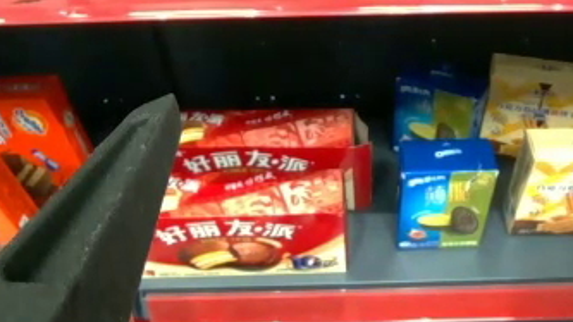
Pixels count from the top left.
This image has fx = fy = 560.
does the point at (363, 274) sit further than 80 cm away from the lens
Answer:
No.
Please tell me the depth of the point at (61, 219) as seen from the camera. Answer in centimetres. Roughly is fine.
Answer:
9 cm.
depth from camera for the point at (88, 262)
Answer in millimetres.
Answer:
85 mm.
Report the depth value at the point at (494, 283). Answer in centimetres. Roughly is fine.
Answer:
61 cm.
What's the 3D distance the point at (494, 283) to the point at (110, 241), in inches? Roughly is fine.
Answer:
24 in.
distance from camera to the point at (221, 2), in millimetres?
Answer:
329 mm.
